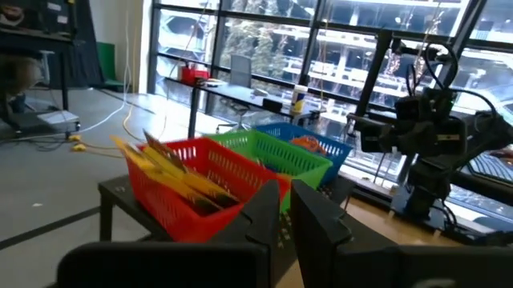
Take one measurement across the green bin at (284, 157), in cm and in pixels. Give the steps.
Real size ≈ 15.8 cm
Edge pixels: (228, 133), (323, 175)
Size in the image = √((323 - 228)² + (175 - 133)²) = 104 px
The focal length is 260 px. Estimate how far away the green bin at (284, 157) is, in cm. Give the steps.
Depth = focal length · real size / size in the image = 260 · 15.8 / 104 = 39.5 cm
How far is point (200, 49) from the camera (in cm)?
429.6
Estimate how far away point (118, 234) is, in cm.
156.5
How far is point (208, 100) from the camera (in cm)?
417.4
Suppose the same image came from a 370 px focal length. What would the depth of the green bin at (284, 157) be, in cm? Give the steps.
Depth = focal length · real size / size in the image = 370 · 15.8 / 104 = 56.2 cm
